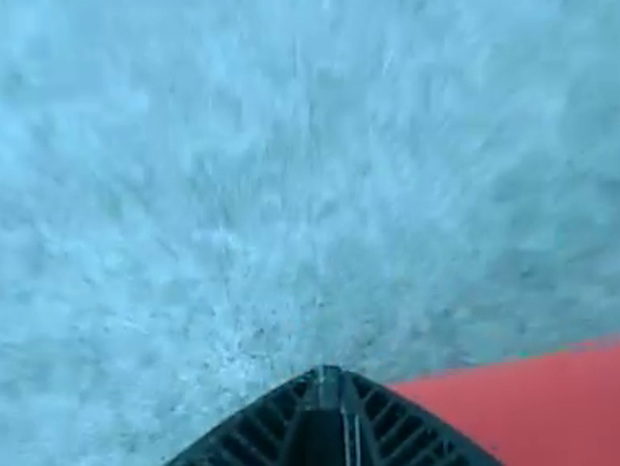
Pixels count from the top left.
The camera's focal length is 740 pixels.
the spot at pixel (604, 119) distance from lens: 15.8 cm
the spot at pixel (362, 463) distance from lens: 10.7 cm
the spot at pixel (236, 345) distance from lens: 14.8 cm
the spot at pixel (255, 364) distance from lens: 14.7 cm
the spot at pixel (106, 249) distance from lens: 15.0 cm
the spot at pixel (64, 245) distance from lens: 15.0 cm
